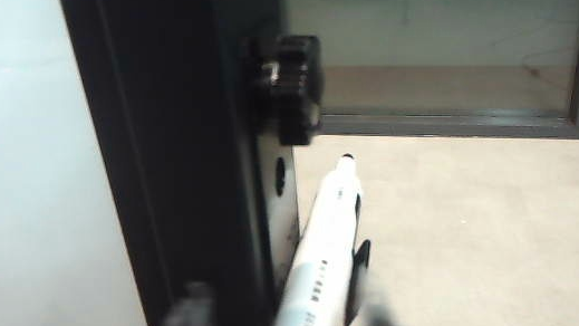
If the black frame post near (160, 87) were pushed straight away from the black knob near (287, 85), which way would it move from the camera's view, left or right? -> left
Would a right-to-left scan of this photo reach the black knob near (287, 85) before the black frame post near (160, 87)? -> yes
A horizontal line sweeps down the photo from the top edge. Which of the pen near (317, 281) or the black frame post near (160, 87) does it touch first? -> the black frame post
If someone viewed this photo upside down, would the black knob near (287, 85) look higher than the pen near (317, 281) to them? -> no
